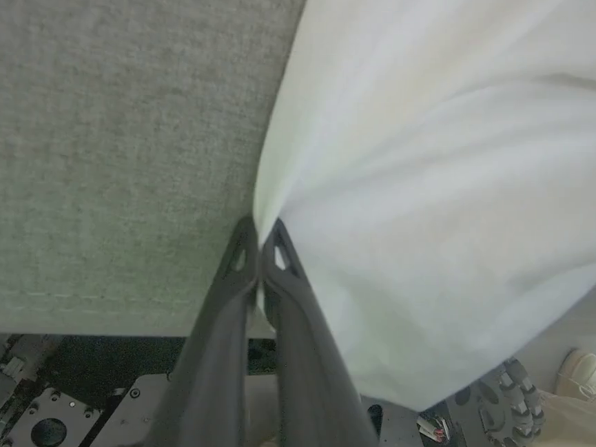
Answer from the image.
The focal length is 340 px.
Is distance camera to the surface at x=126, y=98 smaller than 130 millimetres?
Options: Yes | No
Yes
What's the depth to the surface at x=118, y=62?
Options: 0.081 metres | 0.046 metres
0.081 metres
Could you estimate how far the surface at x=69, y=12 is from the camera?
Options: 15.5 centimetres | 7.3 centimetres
7.3 centimetres
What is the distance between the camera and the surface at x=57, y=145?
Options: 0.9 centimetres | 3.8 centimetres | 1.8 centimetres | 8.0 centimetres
8.0 centimetres
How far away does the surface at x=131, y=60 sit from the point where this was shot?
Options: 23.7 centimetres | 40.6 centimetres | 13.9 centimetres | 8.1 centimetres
8.1 centimetres
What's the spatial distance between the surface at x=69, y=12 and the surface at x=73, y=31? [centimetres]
0.4 centimetres
